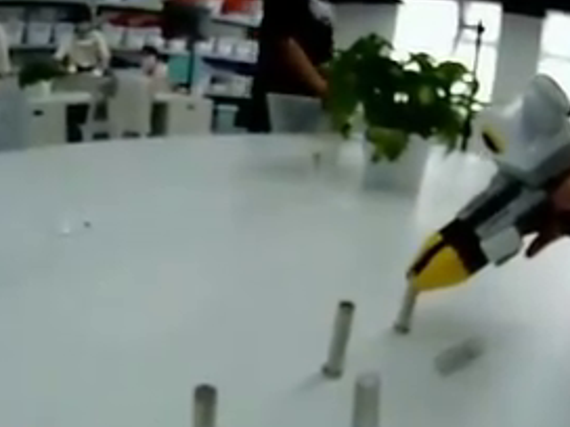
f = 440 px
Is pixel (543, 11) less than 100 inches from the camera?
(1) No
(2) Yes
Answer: (1)
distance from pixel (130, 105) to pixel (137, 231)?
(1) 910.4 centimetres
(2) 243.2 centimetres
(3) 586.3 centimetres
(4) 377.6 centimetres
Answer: (2)
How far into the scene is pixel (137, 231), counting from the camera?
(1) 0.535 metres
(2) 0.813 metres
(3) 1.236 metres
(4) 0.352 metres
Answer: (1)
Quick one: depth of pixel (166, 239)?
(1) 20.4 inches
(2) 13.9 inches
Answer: (1)
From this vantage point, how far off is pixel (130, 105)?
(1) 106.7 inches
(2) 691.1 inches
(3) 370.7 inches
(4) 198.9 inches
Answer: (1)
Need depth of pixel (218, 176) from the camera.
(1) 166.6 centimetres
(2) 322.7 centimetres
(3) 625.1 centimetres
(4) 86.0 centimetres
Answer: (4)
